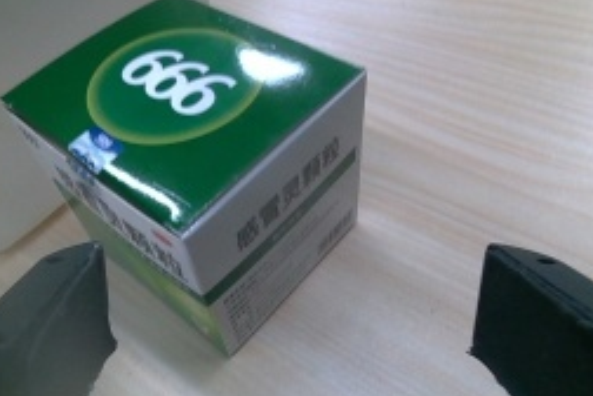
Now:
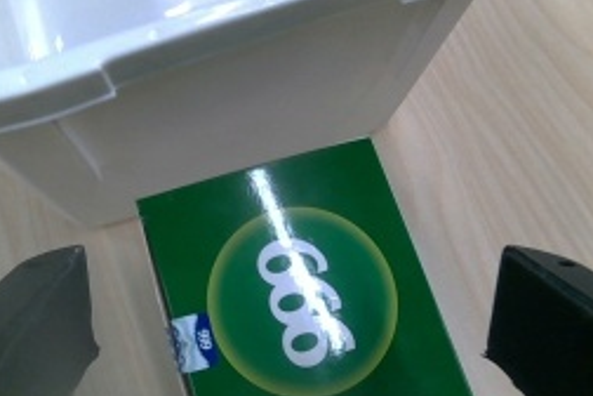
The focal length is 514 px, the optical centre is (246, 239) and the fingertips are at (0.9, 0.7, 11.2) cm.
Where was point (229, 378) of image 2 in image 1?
[140, 151]
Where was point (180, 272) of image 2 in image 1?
[59, 114]
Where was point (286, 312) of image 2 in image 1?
[165, 91]
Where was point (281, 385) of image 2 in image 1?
[185, 132]
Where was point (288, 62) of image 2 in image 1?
out of view
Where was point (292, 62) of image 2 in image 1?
out of view
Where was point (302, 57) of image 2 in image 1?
out of view
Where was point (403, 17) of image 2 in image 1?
out of view
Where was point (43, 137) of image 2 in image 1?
out of view
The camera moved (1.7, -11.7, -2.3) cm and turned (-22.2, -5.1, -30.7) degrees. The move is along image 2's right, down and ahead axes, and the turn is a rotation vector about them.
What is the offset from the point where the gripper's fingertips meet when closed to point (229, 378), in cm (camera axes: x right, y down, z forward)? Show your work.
Same point in image 1: (140, 151)
Lens distortion: small
Without the rotation = (140, 151) rotated by (22.2, 5.1, 30.7) degrees = (299, -108)
Parallax in y = -108 - 378 = -486 px
Pixels from centre = -108 - 239 = -347 px
Depth = (focal length * move down - pixels from centre * move ahead) / parallax = (514 * (-11.7) - (-347) * (-2.3)) / (-486) = (-6013.8 - 798.1) / (-486) = -6811.9 / (-486) = 14.0 cm
Right of the camera = (x - centre x) * depth / focal length = (229 - 246) * 14.0 / 514 = -0.5 cm
Down from the camera = (y - centre y) * depth / focal length = (378 - 239) * 14.0 / 514 = 3.8 cm
Offset = (right, down, depth) - fingertips = (-0.5, 3.8, 14.0) - (0.9, 0.7, 11.2) = (-1.4, 3.1, 2.8) cm
Between the fingers? no
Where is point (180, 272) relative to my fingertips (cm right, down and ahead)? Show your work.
Same point in image 1: (59, 114)
Lens distortion: small
Without the rotation = (59, 114) rotated by (22.2, 5.1, 30.7) degrees = (238, -207)
Parallax in y = -207 - 272 = -479 px
Pixels from centre = -207 - 239 = -446 px
Depth = (focal length * move down - pixels from centre * move ahead) / parallax = (514 * (-11.7) - (-446) * (-2.3)) / (-479) = (-6013.8 - 1025.8) / (-479) = -7039.6 / (-479) = 14.7 cm
Right of the camera = (x - centre x) * depth / focal length = (180 - 246) * 14.7 / 514 = -1.9 cm
Down from the camera = (y - centre y) * depth / focal length = (272 - 239) * 14.7 / 514 = 0.9 cm
Offset = (right, down, depth) - fingertips = (-1.9, 0.9, 14.7) - (0.9, 0.7, 11.2) = (-2.8, 0.2, 3.5) cm
Between the fingers? no
